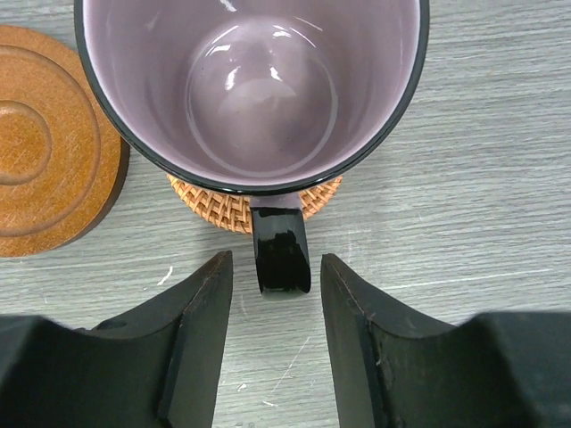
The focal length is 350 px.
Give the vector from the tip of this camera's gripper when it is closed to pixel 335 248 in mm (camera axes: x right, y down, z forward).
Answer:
(31, -2, 36)

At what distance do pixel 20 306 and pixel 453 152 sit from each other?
24.2 centimetres

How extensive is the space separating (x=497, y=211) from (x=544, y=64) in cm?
8.1

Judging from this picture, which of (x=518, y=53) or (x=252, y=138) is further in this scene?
(x=518, y=53)

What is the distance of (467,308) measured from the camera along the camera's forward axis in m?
0.190

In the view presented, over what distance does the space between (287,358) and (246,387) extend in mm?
27

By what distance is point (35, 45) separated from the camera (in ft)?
0.535

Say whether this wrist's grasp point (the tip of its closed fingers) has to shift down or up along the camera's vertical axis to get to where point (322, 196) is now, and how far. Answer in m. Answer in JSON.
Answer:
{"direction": "up", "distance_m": 0.029}

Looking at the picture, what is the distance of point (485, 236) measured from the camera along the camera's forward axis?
18.8 cm

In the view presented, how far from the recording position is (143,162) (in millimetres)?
179

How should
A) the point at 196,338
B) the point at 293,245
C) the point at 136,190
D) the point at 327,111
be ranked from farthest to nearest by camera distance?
the point at 136,190 → the point at 327,111 → the point at 293,245 → the point at 196,338

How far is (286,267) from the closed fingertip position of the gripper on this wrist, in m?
0.031

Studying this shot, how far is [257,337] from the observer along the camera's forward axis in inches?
7.35

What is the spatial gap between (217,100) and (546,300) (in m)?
0.203

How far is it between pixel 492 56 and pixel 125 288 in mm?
227

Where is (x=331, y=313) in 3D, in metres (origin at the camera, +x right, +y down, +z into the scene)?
(0.017, 0.032, 0.117)

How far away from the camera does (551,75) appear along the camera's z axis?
18.4cm

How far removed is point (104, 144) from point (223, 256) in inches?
3.37

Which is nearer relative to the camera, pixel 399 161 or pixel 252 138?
pixel 252 138

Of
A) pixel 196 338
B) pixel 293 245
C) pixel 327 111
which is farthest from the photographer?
pixel 327 111

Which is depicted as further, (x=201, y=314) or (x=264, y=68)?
(x=264, y=68)

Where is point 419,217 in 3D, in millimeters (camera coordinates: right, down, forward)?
(74, 0, 186)

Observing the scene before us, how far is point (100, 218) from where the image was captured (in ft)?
0.575

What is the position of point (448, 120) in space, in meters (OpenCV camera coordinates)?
(0.088, -0.051, 0.183)

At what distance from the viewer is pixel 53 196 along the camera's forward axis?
6.67 inches

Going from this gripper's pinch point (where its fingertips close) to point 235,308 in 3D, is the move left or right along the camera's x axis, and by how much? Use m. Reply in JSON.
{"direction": "left", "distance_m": 0.021}

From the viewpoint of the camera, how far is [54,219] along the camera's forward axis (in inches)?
6.66
